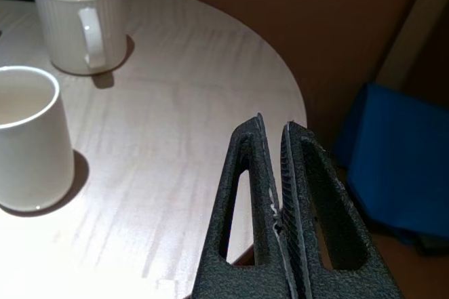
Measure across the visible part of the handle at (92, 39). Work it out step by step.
Actual span ≈ 6.4 cm
Endpoints: (87, 7), (97, 68)
Apparent span = √((97 − 87)² + (68 − 7)²) = 62 px
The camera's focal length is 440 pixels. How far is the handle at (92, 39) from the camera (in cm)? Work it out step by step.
Depth = focal length × actual span ÷ apparent span = 440 × 6.4 ÷ 62 = 45.4 cm
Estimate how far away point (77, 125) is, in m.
0.453
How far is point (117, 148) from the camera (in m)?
0.433
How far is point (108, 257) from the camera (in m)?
0.343
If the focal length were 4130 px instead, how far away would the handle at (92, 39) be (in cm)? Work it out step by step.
Depth = focal length × actual span ÷ apparent span = 4130 × 6.4 ÷ 62 = 426.3 cm
